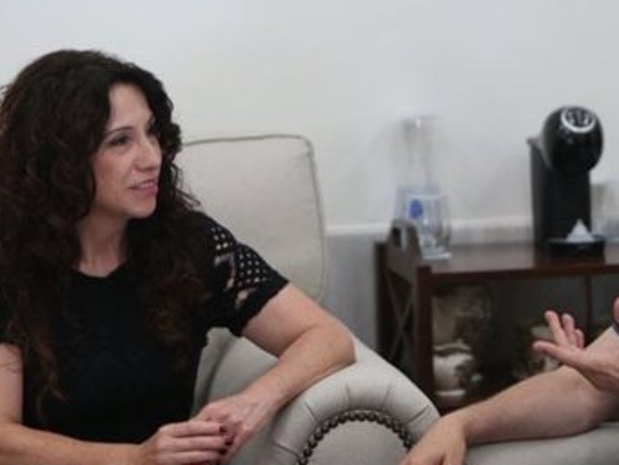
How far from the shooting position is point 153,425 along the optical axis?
2701 mm

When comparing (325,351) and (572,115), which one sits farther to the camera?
(572,115)

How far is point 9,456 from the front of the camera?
100 inches

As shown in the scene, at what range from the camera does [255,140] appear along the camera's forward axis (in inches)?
125

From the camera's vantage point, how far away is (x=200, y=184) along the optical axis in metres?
3.08

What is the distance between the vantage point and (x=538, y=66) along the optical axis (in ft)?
11.8

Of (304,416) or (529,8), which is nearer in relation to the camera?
(304,416)

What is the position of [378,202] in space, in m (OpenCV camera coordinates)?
(0.14, -0.06, 3.57)

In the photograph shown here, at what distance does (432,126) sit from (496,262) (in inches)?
15.4

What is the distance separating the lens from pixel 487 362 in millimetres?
3490

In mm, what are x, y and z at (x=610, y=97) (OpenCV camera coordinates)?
(612, -275, 3626)

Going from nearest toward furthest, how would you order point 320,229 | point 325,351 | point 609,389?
point 609,389, point 325,351, point 320,229

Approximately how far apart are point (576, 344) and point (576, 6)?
4.80 feet

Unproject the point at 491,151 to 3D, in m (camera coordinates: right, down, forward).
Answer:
(0.37, -0.16, 3.60)

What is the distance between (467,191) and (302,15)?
1.59 feet

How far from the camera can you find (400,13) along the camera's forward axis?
3.54 m

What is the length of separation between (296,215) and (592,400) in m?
0.77

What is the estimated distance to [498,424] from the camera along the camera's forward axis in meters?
2.48

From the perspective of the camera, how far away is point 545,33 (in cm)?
360

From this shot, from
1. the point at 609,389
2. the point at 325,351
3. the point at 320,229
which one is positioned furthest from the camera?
the point at 320,229

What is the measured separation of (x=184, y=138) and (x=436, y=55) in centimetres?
63

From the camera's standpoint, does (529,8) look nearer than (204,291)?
No

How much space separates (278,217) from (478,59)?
2.24ft
